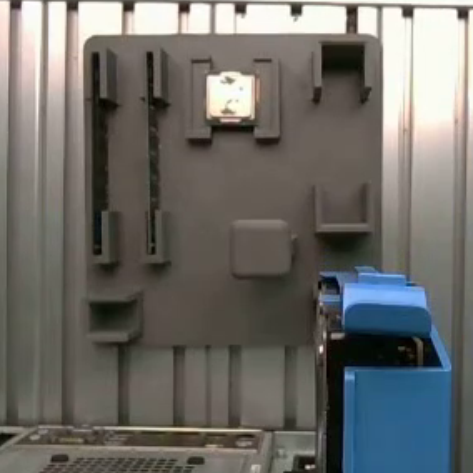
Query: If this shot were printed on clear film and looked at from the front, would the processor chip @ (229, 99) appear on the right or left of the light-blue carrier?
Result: left
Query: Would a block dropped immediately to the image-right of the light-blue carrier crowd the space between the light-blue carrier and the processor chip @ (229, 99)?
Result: no
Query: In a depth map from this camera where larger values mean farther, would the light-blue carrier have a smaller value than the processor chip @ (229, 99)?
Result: yes
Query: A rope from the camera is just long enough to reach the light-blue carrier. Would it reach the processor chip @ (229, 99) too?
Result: no
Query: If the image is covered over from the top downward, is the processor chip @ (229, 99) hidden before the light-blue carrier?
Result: yes
